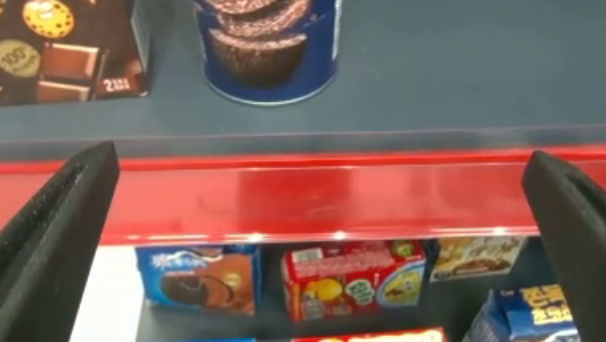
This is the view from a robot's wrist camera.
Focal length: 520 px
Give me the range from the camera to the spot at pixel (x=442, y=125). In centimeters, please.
Roughly 19.7 centimetres.
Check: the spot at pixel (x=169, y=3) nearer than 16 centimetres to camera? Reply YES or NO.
NO.
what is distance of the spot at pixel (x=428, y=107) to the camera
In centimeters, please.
Roughly 20.5 centimetres.
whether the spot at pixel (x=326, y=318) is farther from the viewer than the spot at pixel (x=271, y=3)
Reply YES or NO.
YES.
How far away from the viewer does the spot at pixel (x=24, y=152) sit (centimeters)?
Roughly 18.9 centimetres.
